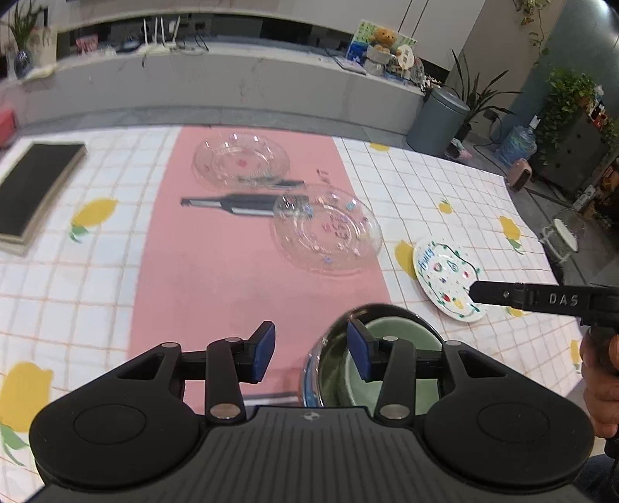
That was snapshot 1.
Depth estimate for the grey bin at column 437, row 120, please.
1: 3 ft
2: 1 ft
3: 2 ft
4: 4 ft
4
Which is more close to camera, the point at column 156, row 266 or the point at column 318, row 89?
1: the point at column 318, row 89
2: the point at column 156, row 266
2
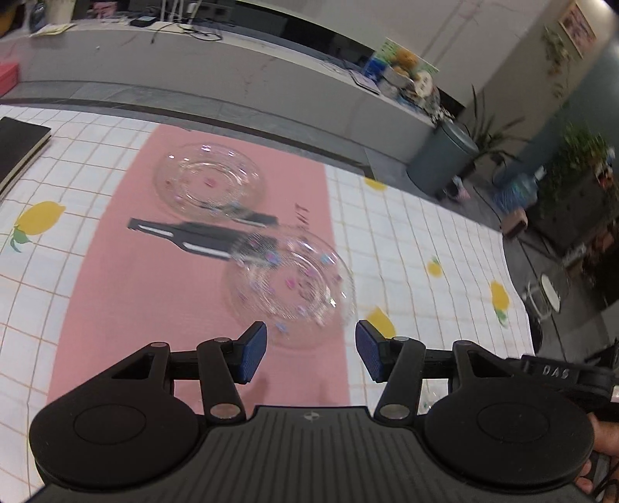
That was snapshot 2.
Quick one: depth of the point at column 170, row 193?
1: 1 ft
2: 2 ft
1
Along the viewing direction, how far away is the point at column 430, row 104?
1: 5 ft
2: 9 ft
1
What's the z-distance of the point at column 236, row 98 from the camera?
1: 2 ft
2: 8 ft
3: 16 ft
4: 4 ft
4
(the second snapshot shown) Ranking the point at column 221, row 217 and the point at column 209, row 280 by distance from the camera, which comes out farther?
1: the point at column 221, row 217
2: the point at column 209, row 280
1
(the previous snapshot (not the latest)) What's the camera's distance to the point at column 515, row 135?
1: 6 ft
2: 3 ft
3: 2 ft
1
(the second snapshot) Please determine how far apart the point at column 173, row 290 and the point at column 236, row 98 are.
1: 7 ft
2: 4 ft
2
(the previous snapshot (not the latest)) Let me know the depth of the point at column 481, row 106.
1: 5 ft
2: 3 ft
1
